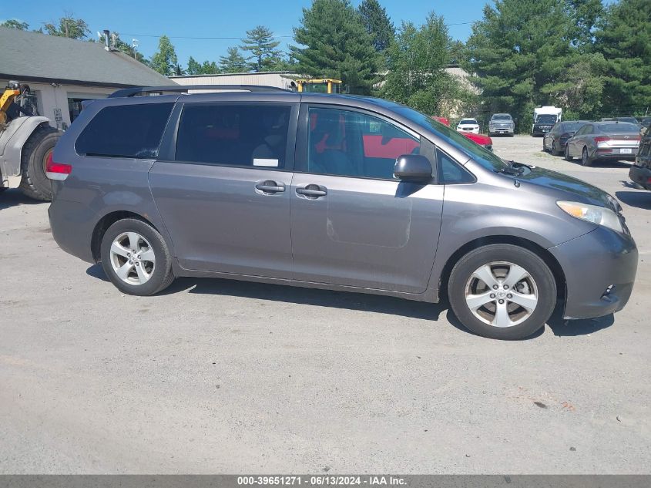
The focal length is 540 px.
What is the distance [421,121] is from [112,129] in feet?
9.86

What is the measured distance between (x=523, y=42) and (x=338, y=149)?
45482 mm

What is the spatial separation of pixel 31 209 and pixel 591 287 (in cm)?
1009

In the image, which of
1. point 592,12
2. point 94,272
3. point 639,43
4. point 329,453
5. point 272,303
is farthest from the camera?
point 592,12

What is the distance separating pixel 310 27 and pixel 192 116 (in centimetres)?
4619

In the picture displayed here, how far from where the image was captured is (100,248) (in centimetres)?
543

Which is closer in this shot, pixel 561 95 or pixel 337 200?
pixel 337 200

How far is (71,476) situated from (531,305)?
3.28 m

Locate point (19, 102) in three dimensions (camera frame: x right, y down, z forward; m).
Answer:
(-6.47, -2.98, 11.45)

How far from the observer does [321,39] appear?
47.4 metres

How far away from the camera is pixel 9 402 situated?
3.49 m

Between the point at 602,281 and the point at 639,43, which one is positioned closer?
the point at 602,281

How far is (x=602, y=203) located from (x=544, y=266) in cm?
81

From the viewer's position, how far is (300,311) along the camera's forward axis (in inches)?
196

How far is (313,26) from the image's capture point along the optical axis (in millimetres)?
47312

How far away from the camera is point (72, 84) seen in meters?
21.8

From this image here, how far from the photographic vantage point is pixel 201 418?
3.32 m

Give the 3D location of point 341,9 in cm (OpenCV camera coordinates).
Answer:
(140, -2029, 4694)

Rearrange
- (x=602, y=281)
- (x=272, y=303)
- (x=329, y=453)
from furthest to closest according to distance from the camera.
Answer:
1. (x=272, y=303)
2. (x=602, y=281)
3. (x=329, y=453)

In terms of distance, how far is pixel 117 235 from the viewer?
17.2ft

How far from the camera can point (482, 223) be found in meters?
4.13

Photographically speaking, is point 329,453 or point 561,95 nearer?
point 329,453

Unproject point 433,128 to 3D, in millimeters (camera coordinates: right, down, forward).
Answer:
(919, -985, 4617)
